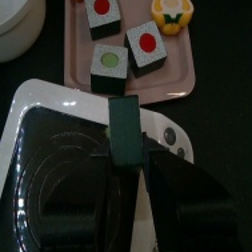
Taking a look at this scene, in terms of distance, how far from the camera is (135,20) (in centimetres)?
27.5

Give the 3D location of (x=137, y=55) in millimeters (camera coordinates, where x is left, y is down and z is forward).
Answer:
(-13, -60, 236)

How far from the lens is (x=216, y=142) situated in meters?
0.243

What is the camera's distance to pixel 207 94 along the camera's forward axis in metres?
0.255

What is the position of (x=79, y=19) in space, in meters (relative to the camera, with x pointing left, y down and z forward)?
(0.062, -0.105, 0.268)

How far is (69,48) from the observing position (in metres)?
0.249

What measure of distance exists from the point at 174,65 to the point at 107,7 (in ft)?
0.325

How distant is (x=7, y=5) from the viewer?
265 mm

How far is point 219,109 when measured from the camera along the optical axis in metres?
0.252

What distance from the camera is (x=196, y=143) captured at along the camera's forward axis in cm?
24.0

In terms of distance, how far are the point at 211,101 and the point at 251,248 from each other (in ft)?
0.400

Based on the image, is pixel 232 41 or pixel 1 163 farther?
pixel 232 41

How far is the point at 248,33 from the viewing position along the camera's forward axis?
28.3 centimetres

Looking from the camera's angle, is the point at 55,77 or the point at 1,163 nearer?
the point at 1,163

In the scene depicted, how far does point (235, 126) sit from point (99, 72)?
16.4 cm

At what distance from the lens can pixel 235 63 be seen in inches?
10.62

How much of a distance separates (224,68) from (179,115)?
8.0 centimetres

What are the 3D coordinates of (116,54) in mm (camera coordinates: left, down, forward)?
(11, -61, 232)

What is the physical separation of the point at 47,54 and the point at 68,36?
0.032 metres

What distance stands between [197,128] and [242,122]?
54mm

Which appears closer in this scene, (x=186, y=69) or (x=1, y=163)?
(x=1, y=163)
